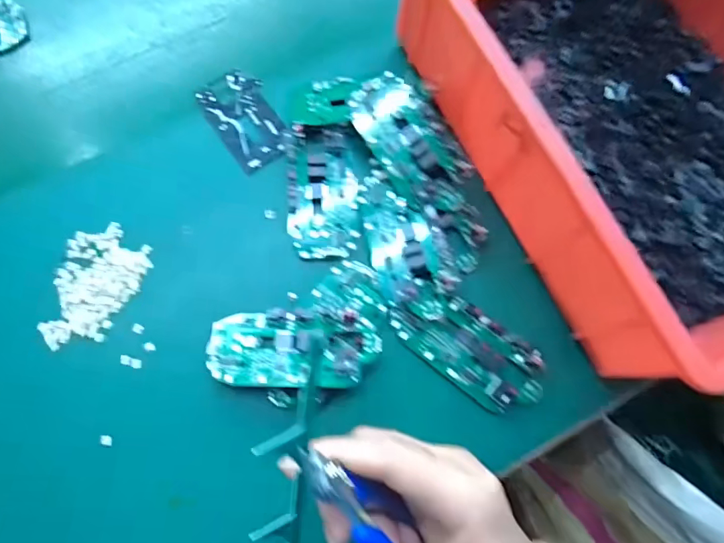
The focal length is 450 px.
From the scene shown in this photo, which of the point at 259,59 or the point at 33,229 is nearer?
the point at 33,229

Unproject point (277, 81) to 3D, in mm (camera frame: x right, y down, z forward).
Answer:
(-61, -136, 321)

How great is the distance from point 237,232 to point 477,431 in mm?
191

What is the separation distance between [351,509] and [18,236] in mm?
278

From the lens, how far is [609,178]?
31.3 cm

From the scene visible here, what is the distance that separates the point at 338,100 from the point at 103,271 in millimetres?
190

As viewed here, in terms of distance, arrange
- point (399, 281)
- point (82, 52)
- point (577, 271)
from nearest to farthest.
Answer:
point (577, 271)
point (399, 281)
point (82, 52)

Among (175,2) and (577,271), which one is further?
(175,2)

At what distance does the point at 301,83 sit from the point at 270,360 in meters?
0.196

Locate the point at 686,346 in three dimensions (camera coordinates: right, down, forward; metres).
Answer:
(0.142, 0.034, 0.216)

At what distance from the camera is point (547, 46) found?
341 mm

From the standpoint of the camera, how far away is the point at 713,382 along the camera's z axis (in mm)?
212

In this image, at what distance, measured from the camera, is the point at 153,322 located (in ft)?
0.881

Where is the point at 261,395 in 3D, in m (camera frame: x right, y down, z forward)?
(-0.060, 0.073, 0.263)

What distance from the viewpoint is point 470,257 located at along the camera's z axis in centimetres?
29.8

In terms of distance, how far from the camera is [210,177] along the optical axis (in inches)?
11.66

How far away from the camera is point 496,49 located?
243 mm

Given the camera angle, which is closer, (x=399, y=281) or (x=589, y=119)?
(x=399, y=281)

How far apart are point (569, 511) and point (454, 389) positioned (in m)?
0.566

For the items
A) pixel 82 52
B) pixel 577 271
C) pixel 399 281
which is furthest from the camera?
pixel 82 52

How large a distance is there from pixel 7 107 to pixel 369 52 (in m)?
0.263

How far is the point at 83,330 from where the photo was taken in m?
0.259

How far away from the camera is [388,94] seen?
30.1 cm
